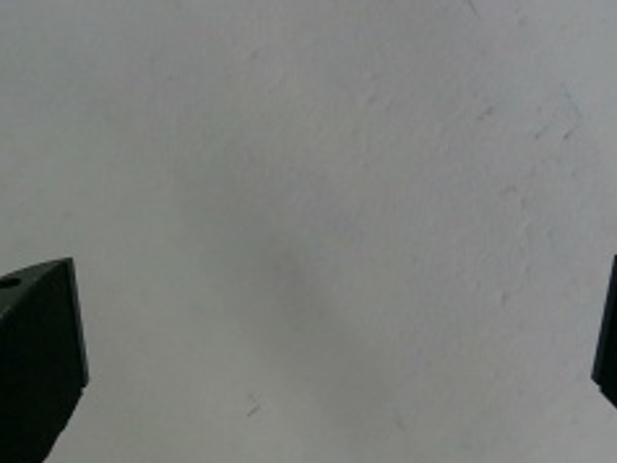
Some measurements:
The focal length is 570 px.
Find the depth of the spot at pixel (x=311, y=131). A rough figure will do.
It's 19cm away.
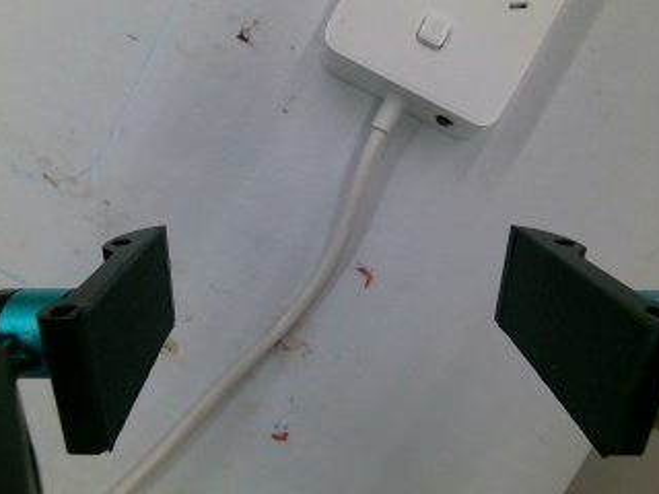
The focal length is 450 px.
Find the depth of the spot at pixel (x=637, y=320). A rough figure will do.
It's 7cm away.
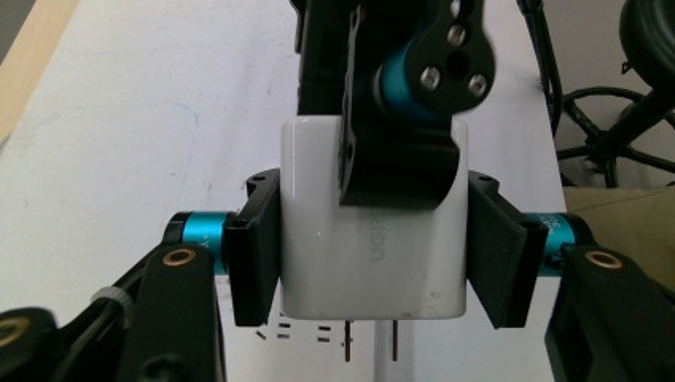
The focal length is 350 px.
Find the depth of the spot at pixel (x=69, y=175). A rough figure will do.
It's 32cm away.
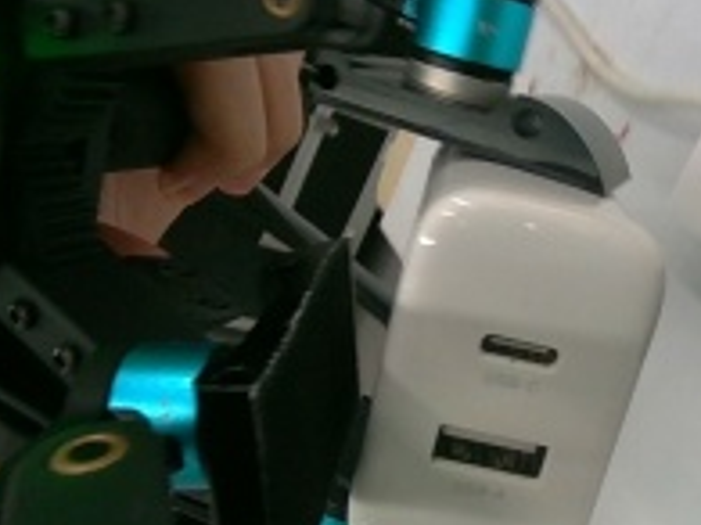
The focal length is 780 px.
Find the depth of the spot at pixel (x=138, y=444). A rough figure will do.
It's 8cm away.
